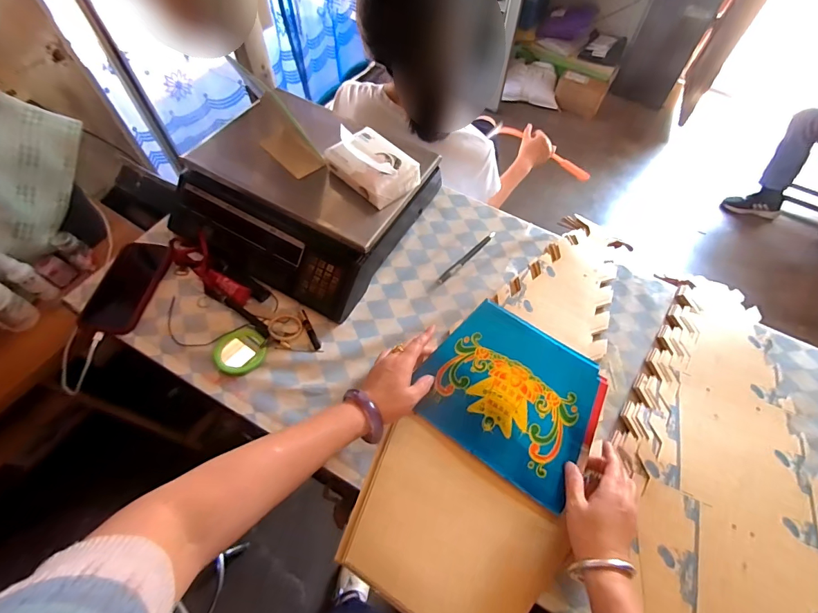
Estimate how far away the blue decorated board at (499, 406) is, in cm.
52.5
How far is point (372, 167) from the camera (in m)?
0.584
